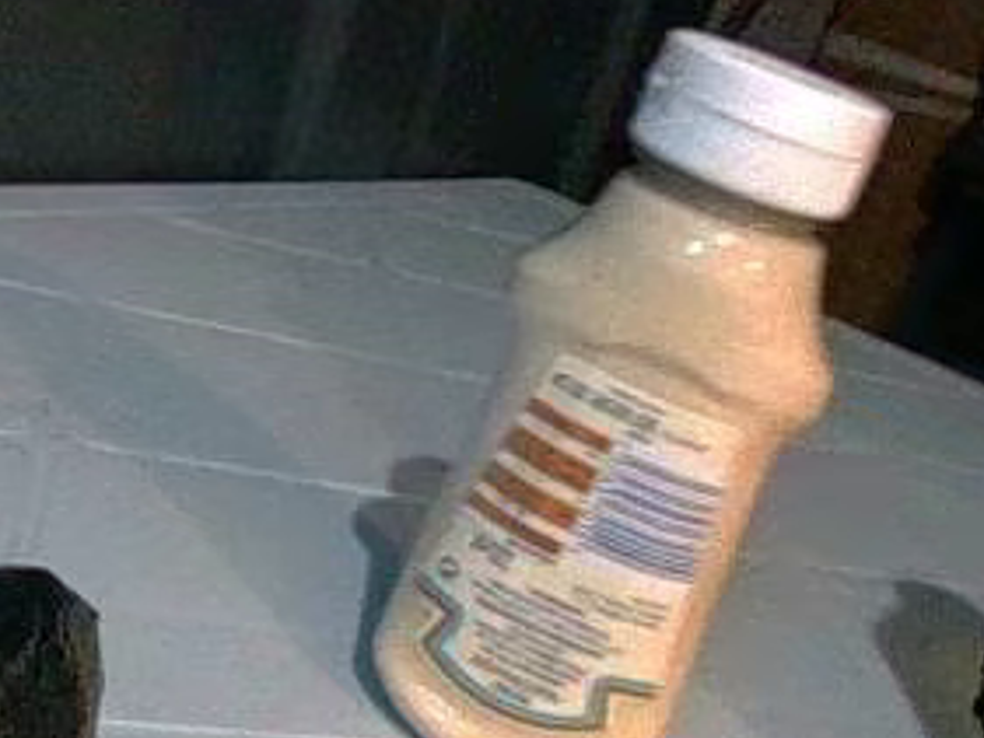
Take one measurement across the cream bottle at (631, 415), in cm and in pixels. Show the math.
Real span ≈ 4.9 cm
Endpoints: (509, 358), (766, 479)
Apparent span = √((766 - 509)² + (479 - 358)²) = 284 px
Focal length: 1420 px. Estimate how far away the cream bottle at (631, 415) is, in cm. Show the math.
Distance = focal length × real span / apparent span = 1420 × 4.9 / 284 = 24.5 cm
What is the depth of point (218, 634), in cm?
28.9
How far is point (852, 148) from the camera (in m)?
0.224
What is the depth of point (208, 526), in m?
0.329
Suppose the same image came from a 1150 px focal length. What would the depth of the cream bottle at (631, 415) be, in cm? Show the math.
Distance = focal length × real span / apparent span = 1150 × 4.9 / 284 = 19.8 cm
